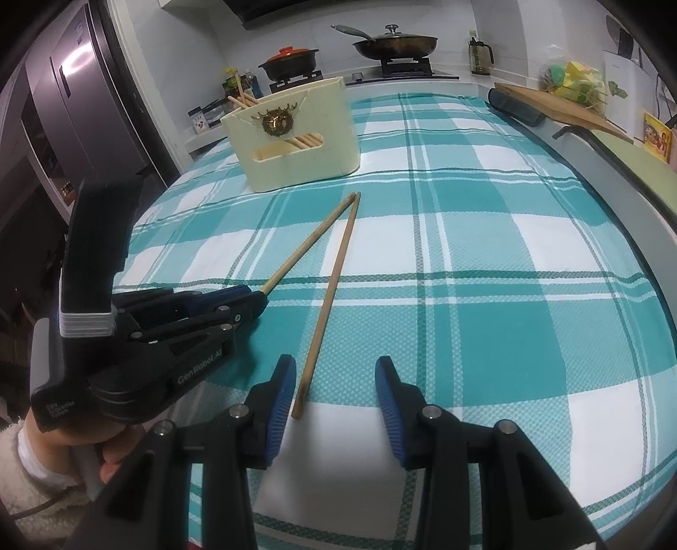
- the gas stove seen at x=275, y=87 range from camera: 77 cm
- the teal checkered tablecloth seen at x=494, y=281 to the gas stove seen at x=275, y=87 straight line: 106 cm
